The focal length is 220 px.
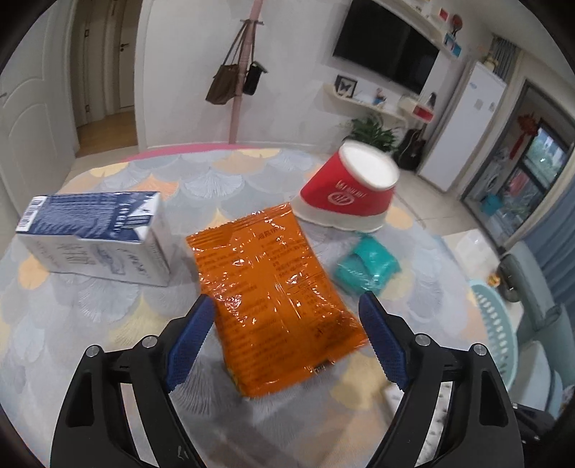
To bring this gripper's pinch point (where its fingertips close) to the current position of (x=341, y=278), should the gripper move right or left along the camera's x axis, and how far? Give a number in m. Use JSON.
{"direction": "right", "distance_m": 0.039}

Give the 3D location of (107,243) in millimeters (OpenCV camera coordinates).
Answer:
(-98, 2, 90)

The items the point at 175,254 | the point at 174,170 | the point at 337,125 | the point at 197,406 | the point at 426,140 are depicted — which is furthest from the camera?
the point at 426,140

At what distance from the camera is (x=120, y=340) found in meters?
0.102

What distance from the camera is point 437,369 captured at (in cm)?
5.2

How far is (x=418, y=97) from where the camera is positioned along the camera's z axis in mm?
1658

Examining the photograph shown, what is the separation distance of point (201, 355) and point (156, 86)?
163.1 centimetres

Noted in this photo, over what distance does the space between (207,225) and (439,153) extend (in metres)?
2.755

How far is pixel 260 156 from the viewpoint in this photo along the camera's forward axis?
9.95 inches

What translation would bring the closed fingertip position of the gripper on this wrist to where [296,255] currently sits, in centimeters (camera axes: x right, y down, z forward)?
(0.5, -2.5, 0.7)

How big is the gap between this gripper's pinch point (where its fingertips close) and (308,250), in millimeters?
32

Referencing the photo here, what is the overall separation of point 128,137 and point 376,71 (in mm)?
2267

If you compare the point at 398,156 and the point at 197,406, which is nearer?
the point at 197,406

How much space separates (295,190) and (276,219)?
8.8 centimetres

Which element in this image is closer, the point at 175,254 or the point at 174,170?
the point at 175,254

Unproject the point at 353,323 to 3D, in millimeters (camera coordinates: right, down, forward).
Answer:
(40, 52, 125)

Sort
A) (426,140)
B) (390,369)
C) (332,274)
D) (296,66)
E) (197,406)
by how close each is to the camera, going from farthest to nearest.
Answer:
1. (426,140)
2. (296,66)
3. (332,274)
4. (197,406)
5. (390,369)

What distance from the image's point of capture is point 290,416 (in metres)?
0.103

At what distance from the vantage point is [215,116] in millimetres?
1365

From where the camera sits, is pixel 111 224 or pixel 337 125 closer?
pixel 111 224

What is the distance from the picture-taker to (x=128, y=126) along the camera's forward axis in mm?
1638

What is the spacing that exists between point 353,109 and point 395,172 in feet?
6.249

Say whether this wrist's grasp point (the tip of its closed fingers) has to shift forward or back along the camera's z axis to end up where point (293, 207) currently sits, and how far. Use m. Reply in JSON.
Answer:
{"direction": "forward", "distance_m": 0.066}

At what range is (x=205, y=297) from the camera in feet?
0.342

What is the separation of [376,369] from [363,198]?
12.7 centimetres

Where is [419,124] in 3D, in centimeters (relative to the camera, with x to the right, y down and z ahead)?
(148.9, -129.7, 195.3)

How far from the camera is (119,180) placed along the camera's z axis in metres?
0.182
